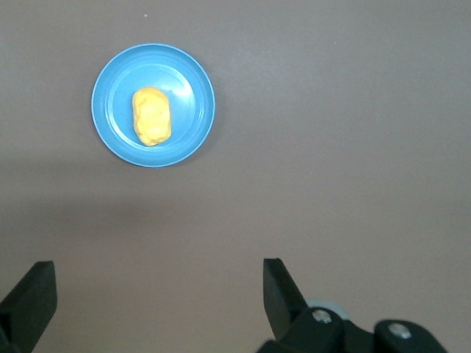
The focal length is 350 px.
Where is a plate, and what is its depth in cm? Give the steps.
Pixel: (161, 67)
Opposite edges: (91, 104), (214, 104)
Span in the image = 214 - 91 = 123 px
Real span ≈ 19.8 cm
Depth = focal length × real span / span in the image = 350 × 19.8 / 123 = 56.3 cm
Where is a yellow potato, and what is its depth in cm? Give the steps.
Pixel: (151, 106)
Opposite edges: (149, 86), (154, 144)
Span in the image = √((154 - 149)² + (144 - 86)²) = 58 px
Real span ≈ 9.1 cm
Depth = focal length × real span / span in the image = 350 × 9.1 / 58 = 54.9 cm
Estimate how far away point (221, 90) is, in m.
0.583
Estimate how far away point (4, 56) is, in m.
0.579
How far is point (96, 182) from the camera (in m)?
0.596
